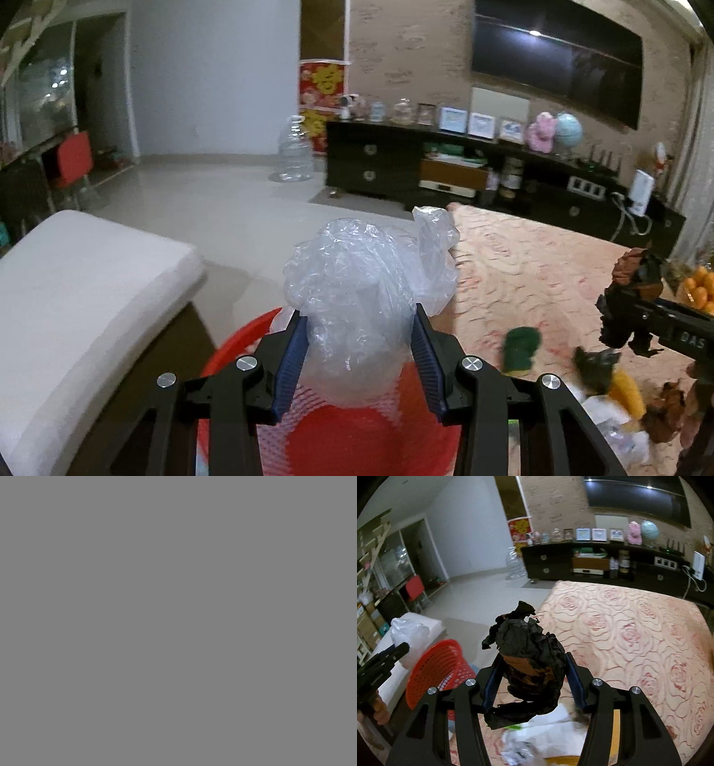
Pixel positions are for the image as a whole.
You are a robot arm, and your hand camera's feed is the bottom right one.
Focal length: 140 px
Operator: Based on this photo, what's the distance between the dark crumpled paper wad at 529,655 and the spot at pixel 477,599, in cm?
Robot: 168.5 cm.
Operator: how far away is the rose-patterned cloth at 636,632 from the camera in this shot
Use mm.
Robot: 270 mm.
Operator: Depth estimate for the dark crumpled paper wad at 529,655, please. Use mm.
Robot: 87 mm.
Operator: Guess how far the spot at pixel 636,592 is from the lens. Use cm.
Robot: 38.7 cm.
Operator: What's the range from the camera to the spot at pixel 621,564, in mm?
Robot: 1059 mm.
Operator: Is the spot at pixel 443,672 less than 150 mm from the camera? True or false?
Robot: False.
